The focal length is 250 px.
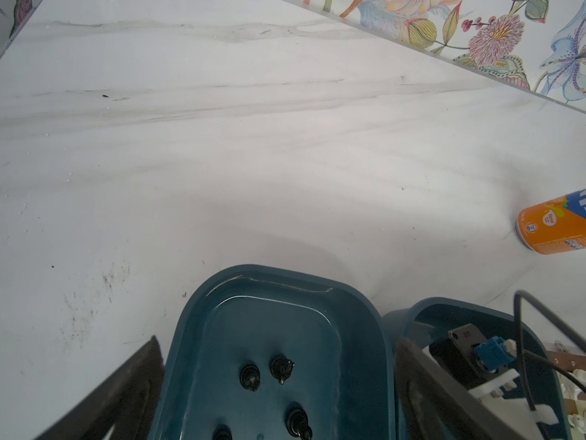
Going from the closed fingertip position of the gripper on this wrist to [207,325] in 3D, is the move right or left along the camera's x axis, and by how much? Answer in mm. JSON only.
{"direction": "left", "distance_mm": 72}

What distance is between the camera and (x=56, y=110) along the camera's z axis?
0.798ft

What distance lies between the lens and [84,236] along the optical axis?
218 mm

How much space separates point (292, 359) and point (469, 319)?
0.182 meters

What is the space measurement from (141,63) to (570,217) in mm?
556

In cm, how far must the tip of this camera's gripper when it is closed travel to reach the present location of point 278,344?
15.6

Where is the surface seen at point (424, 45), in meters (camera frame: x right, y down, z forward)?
(0.260, -0.325, 0.499)

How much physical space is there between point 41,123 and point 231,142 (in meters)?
0.192

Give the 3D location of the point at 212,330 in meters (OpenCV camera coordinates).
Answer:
(-0.074, 0.093, 0.224)

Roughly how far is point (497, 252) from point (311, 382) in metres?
0.308

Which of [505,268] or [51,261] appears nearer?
[51,261]

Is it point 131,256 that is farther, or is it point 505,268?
point 505,268

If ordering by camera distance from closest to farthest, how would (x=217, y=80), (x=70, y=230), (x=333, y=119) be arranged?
(x=70, y=230)
(x=217, y=80)
(x=333, y=119)

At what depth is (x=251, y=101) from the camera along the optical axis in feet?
1.046

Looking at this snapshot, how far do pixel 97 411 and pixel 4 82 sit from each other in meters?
0.355

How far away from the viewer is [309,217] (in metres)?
0.291

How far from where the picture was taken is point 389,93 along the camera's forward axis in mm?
402

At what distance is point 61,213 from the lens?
21.7 centimetres

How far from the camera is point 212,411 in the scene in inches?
8.13

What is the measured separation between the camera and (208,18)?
343 millimetres

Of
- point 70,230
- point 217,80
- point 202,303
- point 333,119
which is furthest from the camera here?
point 333,119

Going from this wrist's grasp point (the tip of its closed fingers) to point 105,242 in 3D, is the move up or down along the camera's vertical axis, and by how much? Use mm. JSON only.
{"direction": "up", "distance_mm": 29}

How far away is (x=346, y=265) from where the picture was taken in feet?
0.941

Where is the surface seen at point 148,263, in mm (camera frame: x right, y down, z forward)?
(-138, 39, 227)

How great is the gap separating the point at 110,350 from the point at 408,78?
20.88 inches

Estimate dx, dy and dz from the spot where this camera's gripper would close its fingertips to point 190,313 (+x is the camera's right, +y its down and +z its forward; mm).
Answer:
(-66, 12, 75)

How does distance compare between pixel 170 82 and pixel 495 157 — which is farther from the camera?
pixel 495 157
